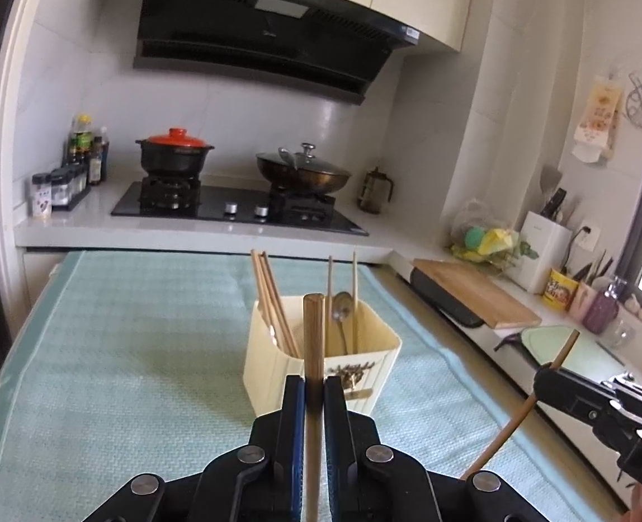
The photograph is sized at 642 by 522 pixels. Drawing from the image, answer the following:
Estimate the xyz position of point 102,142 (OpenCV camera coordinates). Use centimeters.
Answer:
(-76.9, -44.7, 100.8)

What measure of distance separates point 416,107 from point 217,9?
83.6 cm

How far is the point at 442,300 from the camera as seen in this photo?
2.568 ft

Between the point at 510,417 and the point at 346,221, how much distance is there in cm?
81.0

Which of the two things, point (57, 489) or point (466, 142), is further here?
point (466, 142)

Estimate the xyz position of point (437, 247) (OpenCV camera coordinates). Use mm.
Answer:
(404, -54, 1154)

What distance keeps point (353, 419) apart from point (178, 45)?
1.250 m

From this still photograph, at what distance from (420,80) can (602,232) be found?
2.929ft

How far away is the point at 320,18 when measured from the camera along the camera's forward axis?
93.2 cm

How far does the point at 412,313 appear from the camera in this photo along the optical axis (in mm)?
782

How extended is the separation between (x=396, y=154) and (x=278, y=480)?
1.439 metres

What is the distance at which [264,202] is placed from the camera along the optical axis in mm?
1149

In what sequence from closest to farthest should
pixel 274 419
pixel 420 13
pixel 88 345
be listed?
pixel 274 419 < pixel 88 345 < pixel 420 13

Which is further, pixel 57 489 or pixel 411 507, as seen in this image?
pixel 57 489

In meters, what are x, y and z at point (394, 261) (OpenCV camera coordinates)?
(0.211, -0.002, 0.980)

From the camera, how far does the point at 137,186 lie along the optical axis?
1.059 meters

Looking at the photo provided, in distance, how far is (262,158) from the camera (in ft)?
3.452

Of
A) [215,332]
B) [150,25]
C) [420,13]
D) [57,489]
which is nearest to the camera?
[57,489]

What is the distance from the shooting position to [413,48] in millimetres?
1170

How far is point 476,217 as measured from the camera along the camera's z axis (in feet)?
3.577

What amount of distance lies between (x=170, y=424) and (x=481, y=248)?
991 millimetres

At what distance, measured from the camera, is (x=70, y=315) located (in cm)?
46.5

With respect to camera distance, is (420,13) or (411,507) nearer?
(411,507)
